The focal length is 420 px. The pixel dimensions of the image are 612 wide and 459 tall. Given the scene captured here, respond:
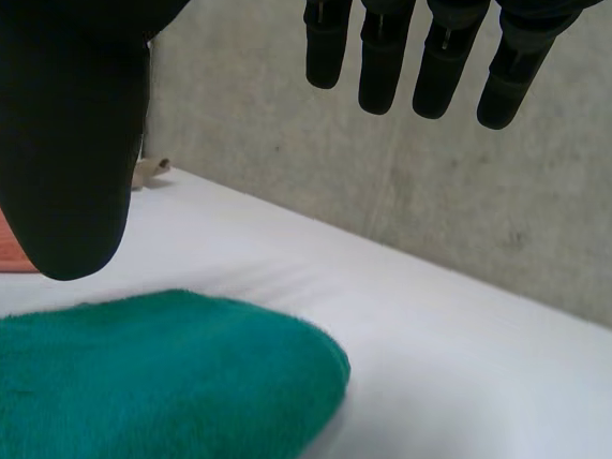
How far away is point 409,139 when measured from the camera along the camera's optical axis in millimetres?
629

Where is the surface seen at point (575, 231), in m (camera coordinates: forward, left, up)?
(0.529, -0.342, -0.002)

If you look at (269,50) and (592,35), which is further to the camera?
(269,50)

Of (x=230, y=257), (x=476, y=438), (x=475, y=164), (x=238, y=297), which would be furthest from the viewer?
(x=475, y=164)

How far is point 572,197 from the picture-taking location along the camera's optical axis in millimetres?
525

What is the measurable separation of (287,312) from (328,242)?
24.5 cm

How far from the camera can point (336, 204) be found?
0.713m

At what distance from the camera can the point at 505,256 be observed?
57.9 centimetres

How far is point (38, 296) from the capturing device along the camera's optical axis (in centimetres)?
33.4

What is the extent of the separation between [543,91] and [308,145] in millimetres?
358

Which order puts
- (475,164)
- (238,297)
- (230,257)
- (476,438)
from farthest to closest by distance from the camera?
(475,164) → (230,257) → (238,297) → (476,438)

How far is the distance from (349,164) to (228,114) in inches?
10.89

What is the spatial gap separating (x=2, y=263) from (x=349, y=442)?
1.057 ft

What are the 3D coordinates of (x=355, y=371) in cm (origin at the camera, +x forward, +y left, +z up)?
(32.1, -3.8, -10.9)

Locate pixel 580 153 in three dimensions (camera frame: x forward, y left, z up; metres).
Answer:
(0.514, -0.339, 0.093)

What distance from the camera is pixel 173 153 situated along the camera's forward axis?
2.990 ft

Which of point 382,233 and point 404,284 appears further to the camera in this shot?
point 382,233

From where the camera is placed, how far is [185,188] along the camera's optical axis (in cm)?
75.5

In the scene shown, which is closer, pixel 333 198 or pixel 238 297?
pixel 238 297

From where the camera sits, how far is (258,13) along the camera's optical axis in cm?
74.1

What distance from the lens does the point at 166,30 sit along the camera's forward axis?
871mm

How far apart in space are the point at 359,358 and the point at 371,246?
1.071 feet

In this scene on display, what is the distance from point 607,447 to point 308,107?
0.593 meters
